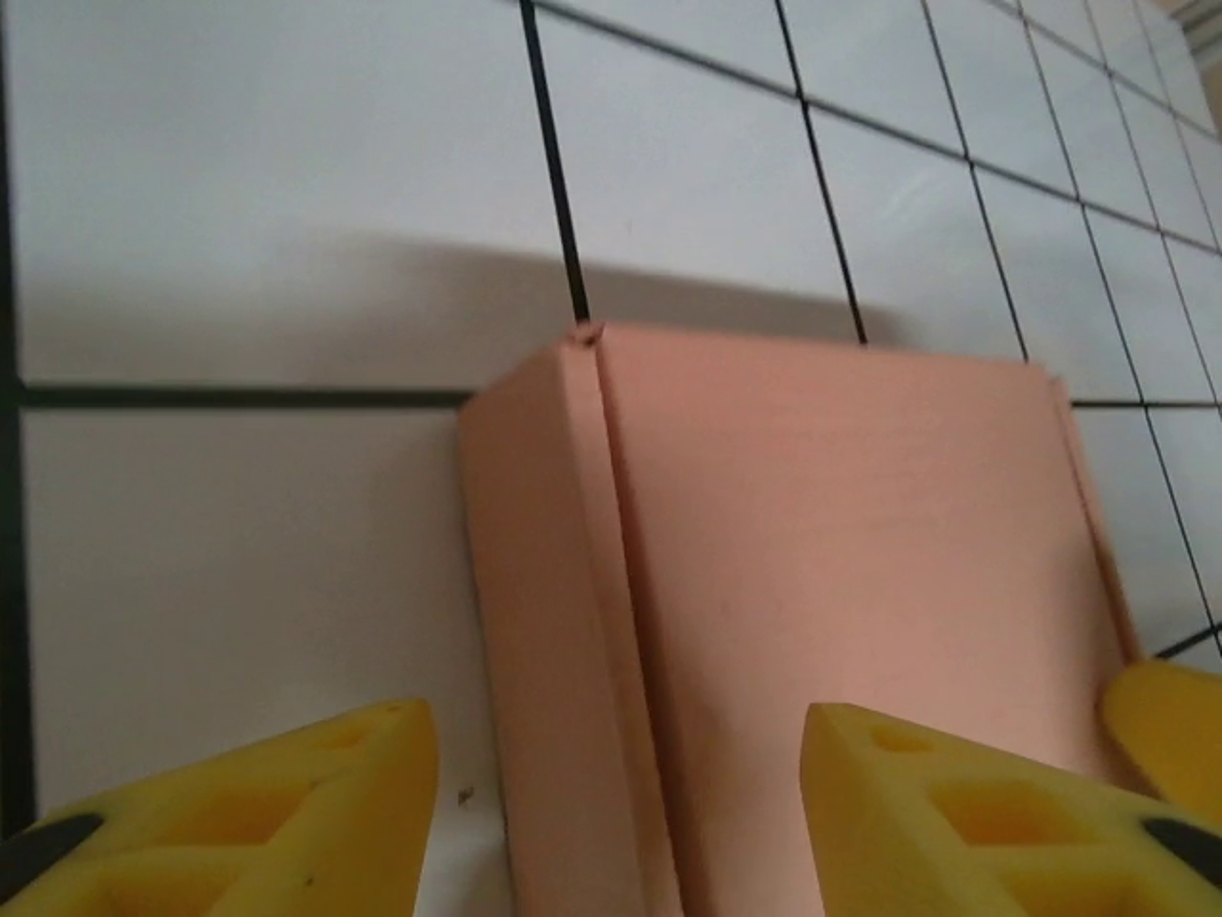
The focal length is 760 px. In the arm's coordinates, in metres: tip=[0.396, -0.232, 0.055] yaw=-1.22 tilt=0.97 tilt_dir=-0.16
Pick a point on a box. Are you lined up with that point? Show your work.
Box: pixel (732, 533)
Going straight down, the gripper lands at: (579, 737)
Error right in the image ≈ 0.021 m
Error up in the image ≈ 0.028 m
Image right, in the arm's axes = (cos(yaw), sin(yaw)) = (cos(-1.22), sin(-1.22)) = (0.344, -0.939)
Image up, in the arm's axes = (-sin(yaw), cos(yaw)) = (0.939, 0.344)
Move = error right × image right + error up × image up = 0.021 × (0.344, -0.939) + 0.028 × (0.939, 0.344) = (0.034, -0.010) m
Target = tip + move = (0.396, -0.232) + (0.034, -0.010) = (0.430, -0.242) m
Length of the move = √(0.034² + (-0.010)²) = 0.035 m
Lined up (within 0.02 m)? 0.035 ≥ 0.02, so no
